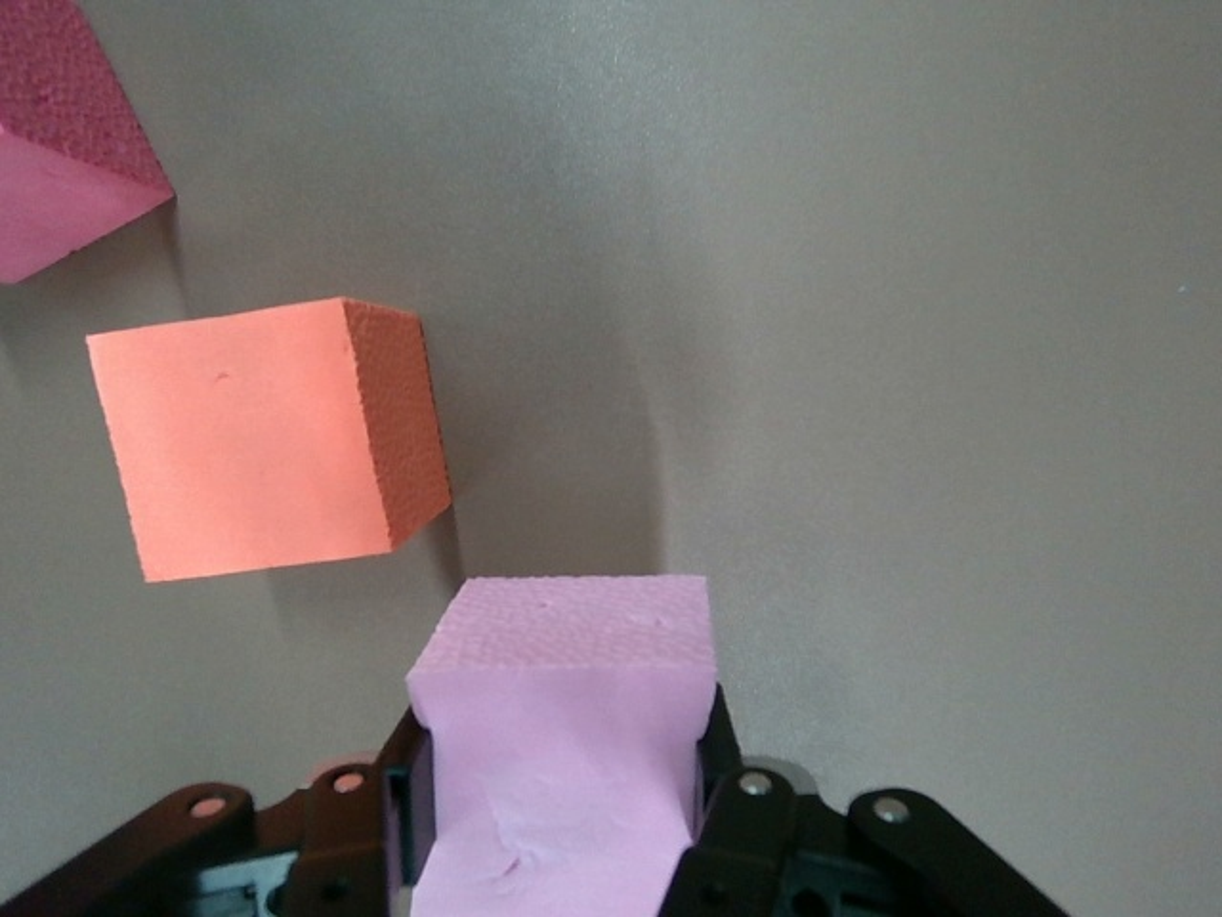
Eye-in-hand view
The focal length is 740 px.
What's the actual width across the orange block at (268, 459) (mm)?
80 mm
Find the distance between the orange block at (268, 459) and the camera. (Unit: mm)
172 mm
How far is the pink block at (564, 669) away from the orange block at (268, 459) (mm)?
92 mm
